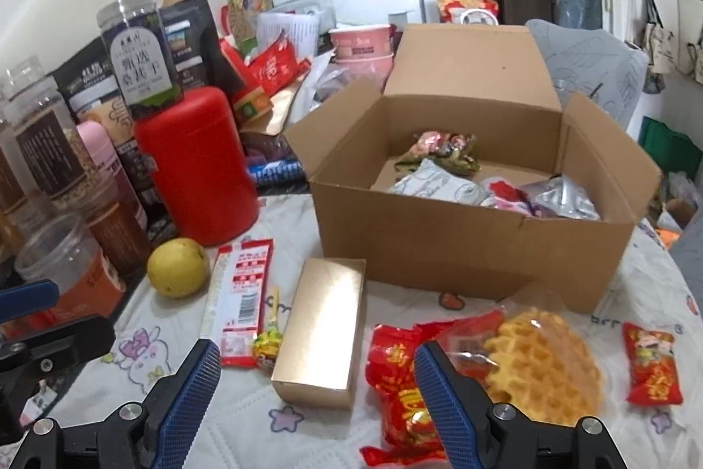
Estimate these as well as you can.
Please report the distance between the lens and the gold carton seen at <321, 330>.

19.4 centimeters.

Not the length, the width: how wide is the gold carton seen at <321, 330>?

4.7 centimeters.

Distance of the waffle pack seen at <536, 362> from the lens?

13.3 centimeters.

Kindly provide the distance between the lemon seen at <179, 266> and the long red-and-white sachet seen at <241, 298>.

6.1 centimeters.

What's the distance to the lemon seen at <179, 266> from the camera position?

26.4 centimeters.

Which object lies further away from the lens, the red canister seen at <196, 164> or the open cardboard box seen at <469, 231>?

The red canister.

